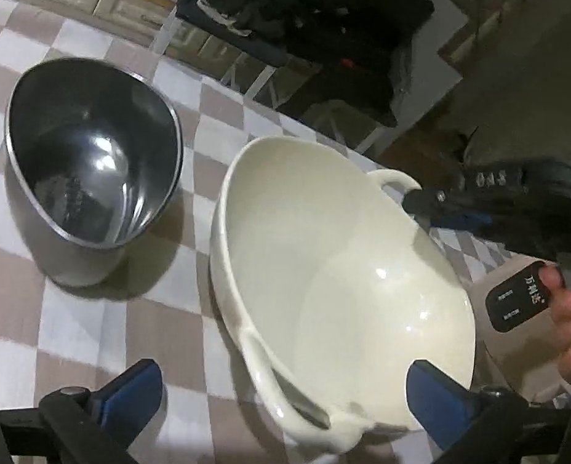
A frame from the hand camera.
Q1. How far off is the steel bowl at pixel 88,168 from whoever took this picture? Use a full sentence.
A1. Looking through the camera, the steel bowl at pixel 88,168 is about 21.9 centimetres away.

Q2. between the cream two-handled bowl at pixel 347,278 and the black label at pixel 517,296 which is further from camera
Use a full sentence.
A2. Given the cream two-handled bowl at pixel 347,278 and the black label at pixel 517,296, the farther one from the lens is the black label.

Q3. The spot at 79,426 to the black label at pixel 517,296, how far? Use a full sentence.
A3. From the spot at 79,426 to the black label at pixel 517,296 it is 36.9 centimetres.

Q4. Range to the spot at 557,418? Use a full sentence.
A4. The z-distance from the camera to the spot at 557,418 is 8.0 centimetres.

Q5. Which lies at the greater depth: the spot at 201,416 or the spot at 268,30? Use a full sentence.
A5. Between the spot at 201,416 and the spot at 268,30, the one lying at greater depth is the spot at 268,30.

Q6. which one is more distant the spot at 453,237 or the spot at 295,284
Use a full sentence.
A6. Ranking the spot at 453,237 and the spot at 295,284 by depth, the farther comes out as the spot at 453,237.

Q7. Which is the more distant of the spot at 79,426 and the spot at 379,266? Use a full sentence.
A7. Of the spot at 79,426 and the spot at 379,266, the more distant from the viewpoint is the spot at 379,266.

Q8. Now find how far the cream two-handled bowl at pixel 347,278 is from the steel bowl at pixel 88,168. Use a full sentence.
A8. In the real scene, the steel bowl at pixel 88,168 and the cream two-handled bowl at pixel 347,278 are separated by 16.2 centimetres, point to point.

